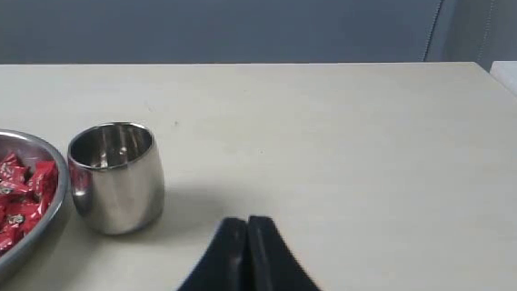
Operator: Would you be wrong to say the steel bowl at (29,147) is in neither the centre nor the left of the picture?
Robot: yes
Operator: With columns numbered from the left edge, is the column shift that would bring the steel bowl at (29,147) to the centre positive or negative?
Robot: positive
